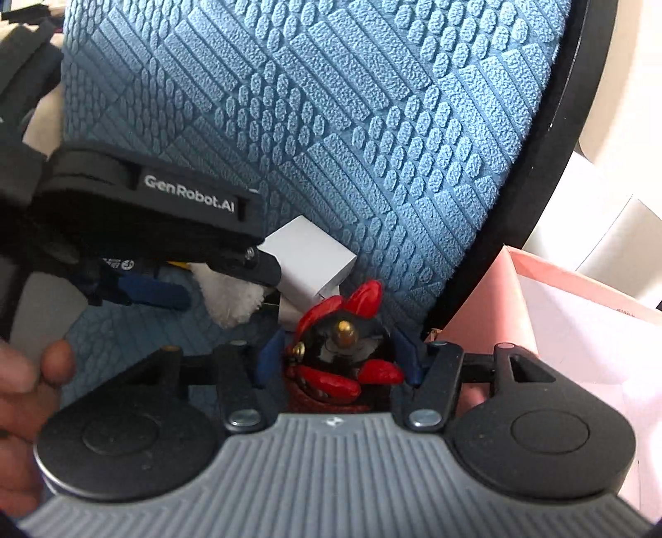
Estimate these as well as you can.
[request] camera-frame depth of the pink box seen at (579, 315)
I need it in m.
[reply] 0.191 metres.
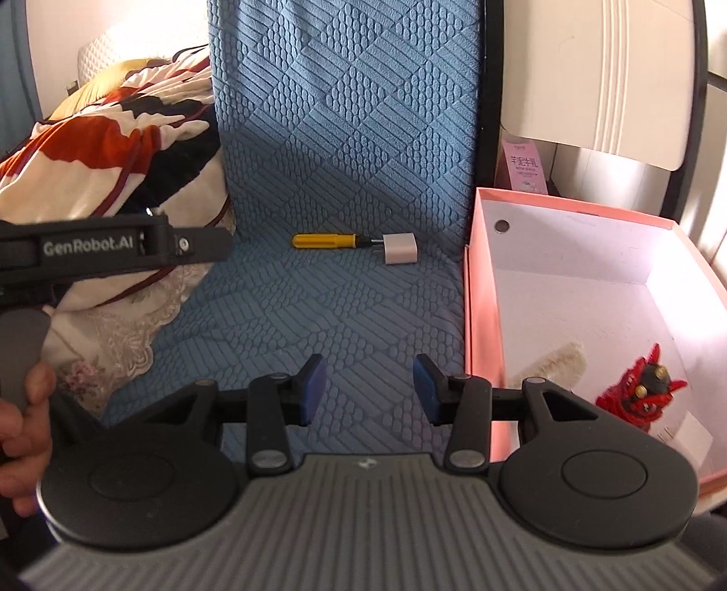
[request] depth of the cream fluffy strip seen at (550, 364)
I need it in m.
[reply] 0.240 metres.
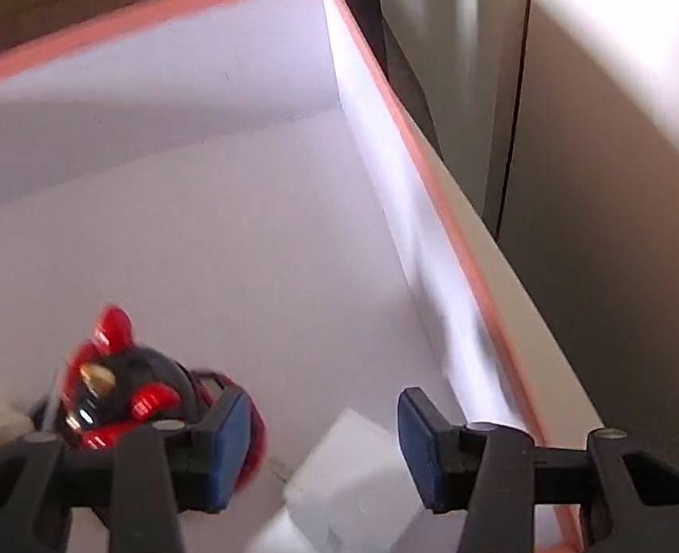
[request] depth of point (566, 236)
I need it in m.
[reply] 0.464 metres.
